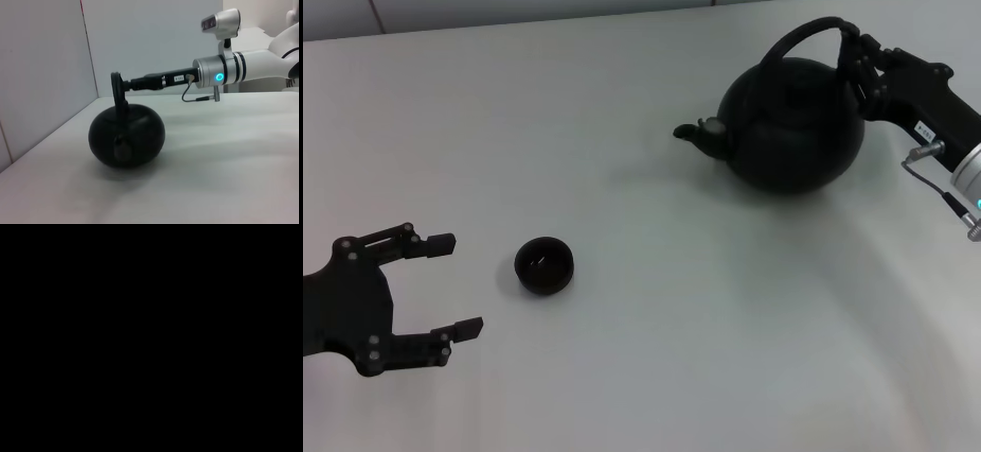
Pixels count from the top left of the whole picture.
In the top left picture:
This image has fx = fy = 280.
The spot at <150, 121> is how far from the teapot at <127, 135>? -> 4.9 centimeters
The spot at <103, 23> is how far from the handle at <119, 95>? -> 46.2 centimeters
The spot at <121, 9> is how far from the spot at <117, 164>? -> 52.3 centimeters
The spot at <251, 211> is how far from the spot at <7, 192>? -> 37.9 centimeters
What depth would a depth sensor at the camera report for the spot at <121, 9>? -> 81.8 centimeters
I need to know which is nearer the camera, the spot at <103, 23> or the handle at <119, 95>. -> The handle at <119, 95>
